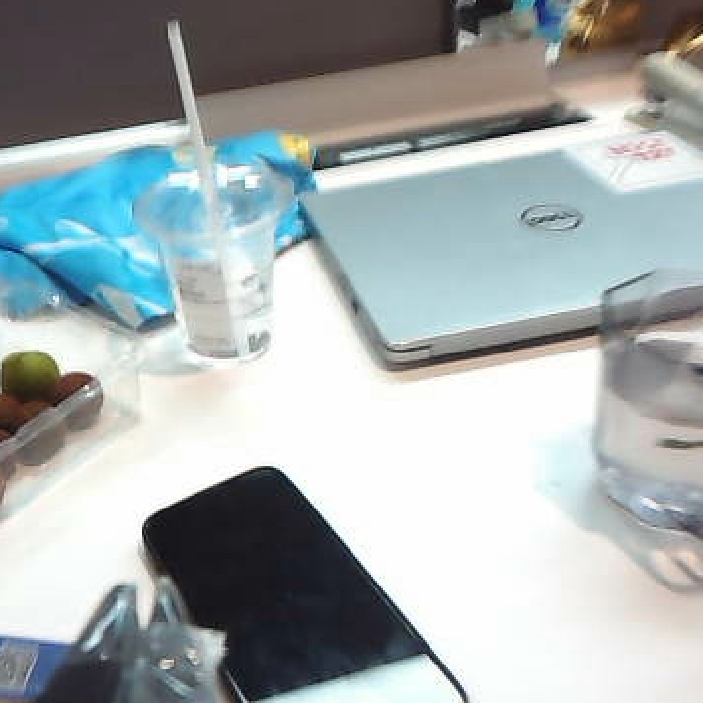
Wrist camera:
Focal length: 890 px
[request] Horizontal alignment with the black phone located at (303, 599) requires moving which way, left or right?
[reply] right
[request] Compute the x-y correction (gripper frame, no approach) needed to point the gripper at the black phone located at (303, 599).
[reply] 3.9 centimetres to the right / 24.5 centimetres down
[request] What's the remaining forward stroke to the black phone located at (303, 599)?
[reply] ~21.1 centimetres
